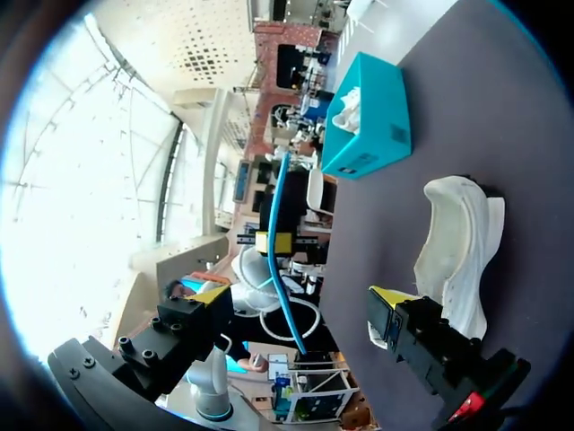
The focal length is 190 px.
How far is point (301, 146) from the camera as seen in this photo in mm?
5262

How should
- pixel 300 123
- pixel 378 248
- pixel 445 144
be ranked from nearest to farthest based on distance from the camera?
1. pixel 445 144
2. pixel 378 248
3. pixel 300 123

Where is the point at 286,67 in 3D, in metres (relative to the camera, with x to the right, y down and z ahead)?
(-0.466, -5.128, 4.803)

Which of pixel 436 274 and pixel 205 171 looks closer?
pixel 436 274

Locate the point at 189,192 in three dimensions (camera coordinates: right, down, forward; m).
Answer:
(-4.465, -1.131, 6.629)

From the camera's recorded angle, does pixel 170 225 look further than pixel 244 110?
Yes

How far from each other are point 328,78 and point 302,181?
4.670 metres

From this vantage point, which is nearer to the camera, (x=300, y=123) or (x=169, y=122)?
(x=300, y=123)

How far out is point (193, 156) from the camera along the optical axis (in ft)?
21.161

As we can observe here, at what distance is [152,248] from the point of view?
208.70 inches

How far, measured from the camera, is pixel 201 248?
633.7 centimetres

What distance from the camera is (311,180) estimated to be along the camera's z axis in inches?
70.75

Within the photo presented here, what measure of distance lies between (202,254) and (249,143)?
452.3 centimetres

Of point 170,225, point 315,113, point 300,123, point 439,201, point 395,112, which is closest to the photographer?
point 439,201

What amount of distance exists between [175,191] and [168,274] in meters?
3.333

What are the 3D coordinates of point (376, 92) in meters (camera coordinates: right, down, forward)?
(0.180, -0.306, 0.347)

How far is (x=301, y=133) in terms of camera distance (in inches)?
194.44

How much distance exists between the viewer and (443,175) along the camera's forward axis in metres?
0.265

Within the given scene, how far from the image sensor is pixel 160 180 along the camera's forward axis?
18.828 ft

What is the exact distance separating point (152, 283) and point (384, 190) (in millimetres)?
6802

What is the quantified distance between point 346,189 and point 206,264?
7.357 m

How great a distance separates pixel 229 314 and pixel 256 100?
7.156 m

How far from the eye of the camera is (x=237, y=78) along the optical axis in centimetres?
492.8
